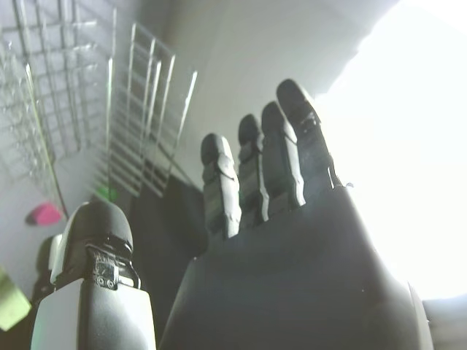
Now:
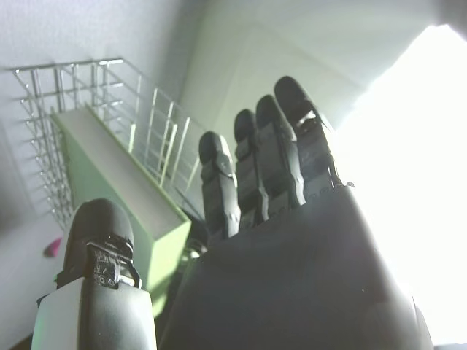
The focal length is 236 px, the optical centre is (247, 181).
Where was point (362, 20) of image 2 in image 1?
out of view
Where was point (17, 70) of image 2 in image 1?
out of view
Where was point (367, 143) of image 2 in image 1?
[366, 93]
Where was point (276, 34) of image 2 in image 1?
out of view
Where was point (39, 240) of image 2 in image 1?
[18, 206]
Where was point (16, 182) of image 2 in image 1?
out of view
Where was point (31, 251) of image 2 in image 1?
[10, 218]
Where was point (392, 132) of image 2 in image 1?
[393, 80]
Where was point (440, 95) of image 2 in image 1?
[446, 36]
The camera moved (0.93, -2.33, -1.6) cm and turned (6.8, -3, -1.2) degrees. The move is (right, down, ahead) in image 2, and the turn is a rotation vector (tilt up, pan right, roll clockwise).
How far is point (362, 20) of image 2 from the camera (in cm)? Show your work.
In image 1: out of view, so can't triangulate
Estimated depth ≈ 27.9 cm
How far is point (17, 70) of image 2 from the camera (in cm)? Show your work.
In image 1: out of view, so can't triangulate
Estimated depth ≈ 20.3 cm
